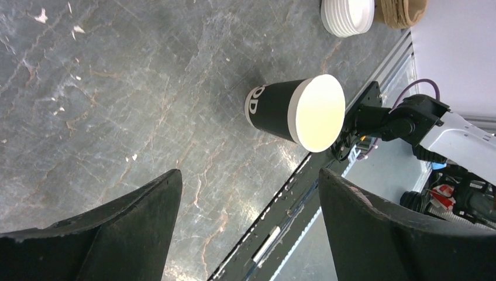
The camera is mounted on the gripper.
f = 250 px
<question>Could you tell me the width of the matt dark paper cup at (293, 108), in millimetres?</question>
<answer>76 millimetres</answer>
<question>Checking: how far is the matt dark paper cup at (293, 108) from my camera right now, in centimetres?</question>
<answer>26.5 centimetres</answer>
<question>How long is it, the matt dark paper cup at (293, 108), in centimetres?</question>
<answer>12.0 centimetres</answer>
